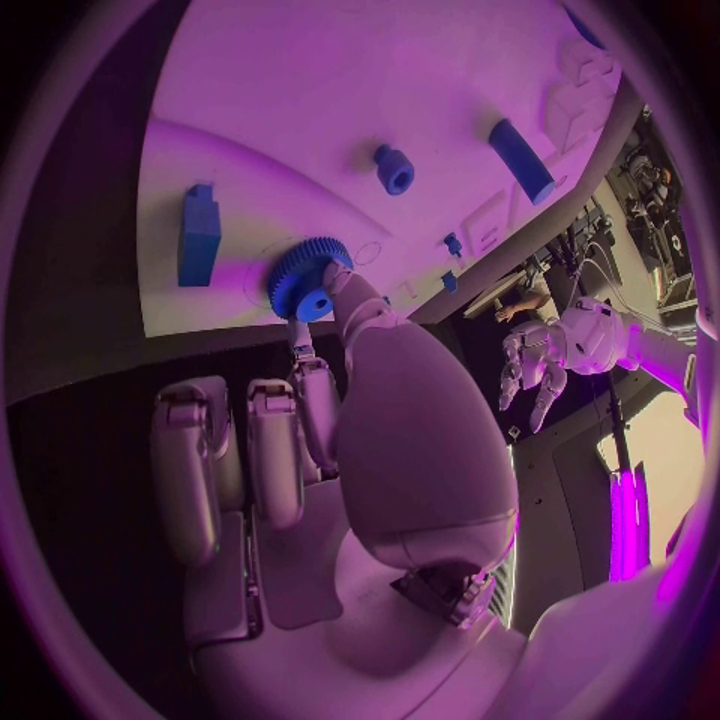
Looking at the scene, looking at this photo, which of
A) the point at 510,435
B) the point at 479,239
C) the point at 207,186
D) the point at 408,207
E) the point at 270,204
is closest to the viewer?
the point at 207,186

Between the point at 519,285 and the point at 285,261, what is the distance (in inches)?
77.17

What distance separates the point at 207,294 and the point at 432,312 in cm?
48.3

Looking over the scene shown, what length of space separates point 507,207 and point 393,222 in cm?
16.4

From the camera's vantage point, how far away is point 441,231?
0.163 m

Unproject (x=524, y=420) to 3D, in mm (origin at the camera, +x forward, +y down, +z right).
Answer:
(1965, 621, 2138)

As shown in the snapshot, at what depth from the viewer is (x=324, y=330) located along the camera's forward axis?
0.241 m

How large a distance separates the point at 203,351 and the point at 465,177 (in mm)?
221

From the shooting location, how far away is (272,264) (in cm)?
10.7

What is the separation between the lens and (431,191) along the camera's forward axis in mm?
95

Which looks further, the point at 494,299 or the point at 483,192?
the point at 494,299

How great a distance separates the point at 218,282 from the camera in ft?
0.307

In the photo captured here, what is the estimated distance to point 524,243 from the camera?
1.068 feet

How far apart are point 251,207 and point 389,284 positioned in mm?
165

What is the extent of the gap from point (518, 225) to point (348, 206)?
0.925ft

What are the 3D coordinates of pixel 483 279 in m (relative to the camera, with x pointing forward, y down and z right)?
(0.439, -0.163, 0.330)

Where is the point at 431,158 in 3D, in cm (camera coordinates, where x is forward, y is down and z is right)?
(7.3, -7.6, 3.6)

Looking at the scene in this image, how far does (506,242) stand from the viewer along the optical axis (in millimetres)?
268

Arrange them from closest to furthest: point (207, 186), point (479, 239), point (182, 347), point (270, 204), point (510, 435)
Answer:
1. point (207, 186)
2. point (270, 204)
3. point (182, 347)
4. point (479, 239)
5. point (510, 435)

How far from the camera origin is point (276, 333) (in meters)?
0.187

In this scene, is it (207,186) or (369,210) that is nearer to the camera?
(207,186)

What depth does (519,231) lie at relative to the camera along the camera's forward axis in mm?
249

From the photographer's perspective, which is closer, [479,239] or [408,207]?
[408,207]
